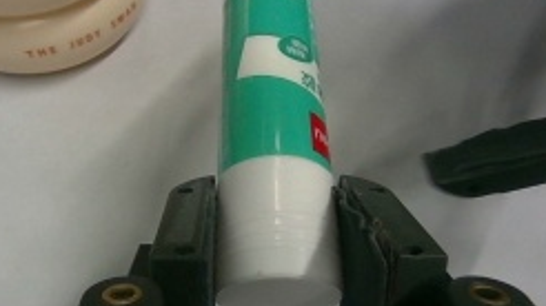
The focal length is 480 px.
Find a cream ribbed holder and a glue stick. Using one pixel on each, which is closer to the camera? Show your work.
Cream ribbed holder: pixel (25, 1), depth ≈ 17.3 cm
Glue stick: pixel (278, 242), depth ≈ 7.8 cm
Depths: 7.8 < 17.3
Answer: glue stick
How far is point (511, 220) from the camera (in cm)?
20.6
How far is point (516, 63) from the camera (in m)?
0.25
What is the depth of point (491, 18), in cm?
25.8
